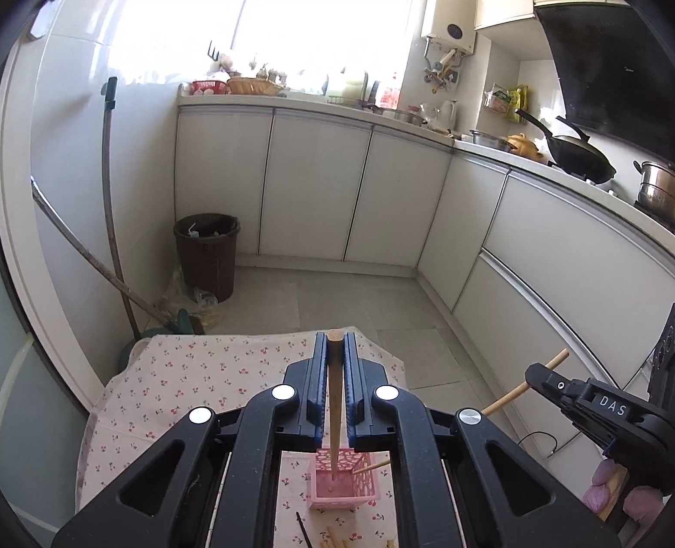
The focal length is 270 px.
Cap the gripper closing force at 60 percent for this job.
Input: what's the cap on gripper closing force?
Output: The closing force is capped at 60 percent.
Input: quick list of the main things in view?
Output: Cabinets, waste bin, pink basket, wooden sticks, patterned cloth, pans, long-handled tools, black gripper
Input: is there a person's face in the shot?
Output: No, there's no face in view.
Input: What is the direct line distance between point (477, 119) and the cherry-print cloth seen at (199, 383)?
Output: approximately 67.2 in
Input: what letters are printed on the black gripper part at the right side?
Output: It's marked DAS in white letters.
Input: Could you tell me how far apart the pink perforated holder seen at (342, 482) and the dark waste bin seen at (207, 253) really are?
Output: approximately 31.1 in
